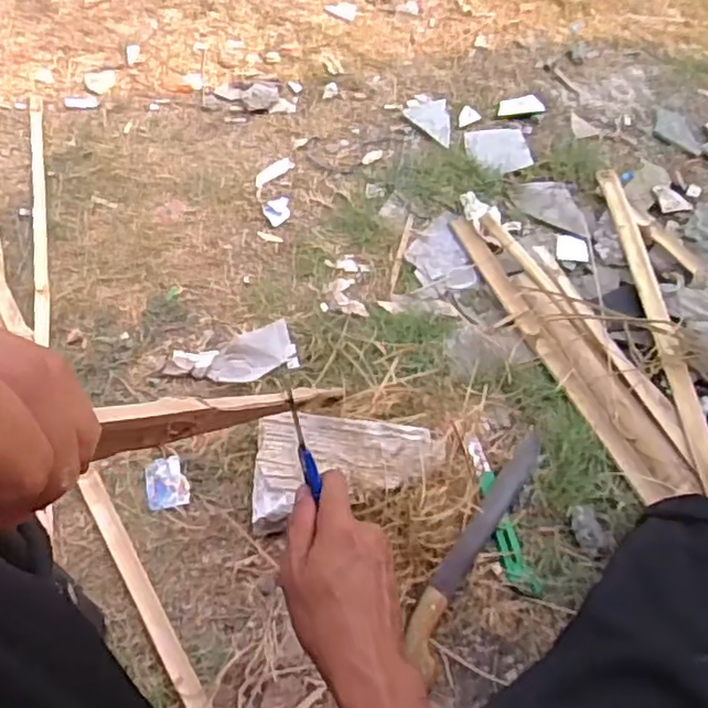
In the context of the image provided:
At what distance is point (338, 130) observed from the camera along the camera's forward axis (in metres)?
1.178

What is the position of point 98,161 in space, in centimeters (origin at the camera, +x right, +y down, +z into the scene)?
(-43.2, -32.5, 107.0)

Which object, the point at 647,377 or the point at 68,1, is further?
the point at 68,1

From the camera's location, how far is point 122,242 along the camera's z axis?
99.2cm

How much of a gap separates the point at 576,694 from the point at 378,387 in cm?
39.8

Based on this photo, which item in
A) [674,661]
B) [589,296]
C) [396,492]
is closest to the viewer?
[674,661]

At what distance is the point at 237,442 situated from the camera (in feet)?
2.782

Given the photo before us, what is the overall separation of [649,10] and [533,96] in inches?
19.62

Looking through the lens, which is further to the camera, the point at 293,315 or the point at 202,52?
the point at 202,52

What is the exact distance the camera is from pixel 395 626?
41.8 centimetres

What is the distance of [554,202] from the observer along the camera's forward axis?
113.7cm

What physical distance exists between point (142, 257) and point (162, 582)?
0.473 m

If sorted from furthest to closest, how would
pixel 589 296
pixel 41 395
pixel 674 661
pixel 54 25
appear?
pixel 54 25
pixel 589 296
pixel 674 661
pixel 41 395

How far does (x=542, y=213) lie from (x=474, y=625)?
0.666 meters

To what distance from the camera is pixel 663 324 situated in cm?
99.1

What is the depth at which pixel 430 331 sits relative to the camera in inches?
38.09

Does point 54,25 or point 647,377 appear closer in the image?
point 647,377

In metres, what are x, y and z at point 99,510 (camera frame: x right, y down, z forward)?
(-0.302, 0.184, 0.786)

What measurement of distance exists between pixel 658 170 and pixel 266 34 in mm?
790

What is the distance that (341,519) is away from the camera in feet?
1.429

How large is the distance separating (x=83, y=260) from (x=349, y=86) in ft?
2.011

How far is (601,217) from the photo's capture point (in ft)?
3.743

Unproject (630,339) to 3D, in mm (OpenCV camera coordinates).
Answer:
(394, -25, 1006)
